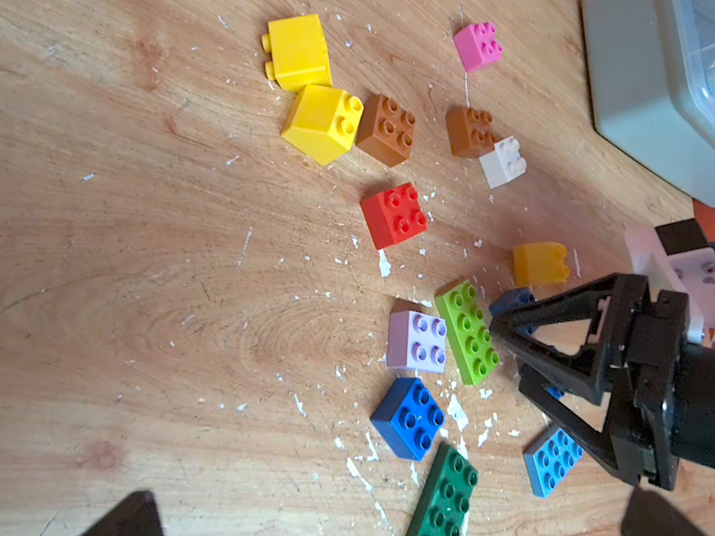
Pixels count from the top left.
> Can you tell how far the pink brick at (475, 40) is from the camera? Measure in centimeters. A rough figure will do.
Approximately 39cm
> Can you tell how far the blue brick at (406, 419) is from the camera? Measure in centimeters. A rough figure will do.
Approximately 27cm
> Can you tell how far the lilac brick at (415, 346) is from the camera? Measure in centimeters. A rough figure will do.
Approximately 29cm
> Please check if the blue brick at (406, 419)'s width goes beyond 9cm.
No
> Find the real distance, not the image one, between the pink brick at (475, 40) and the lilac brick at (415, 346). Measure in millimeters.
Approximately 249mm
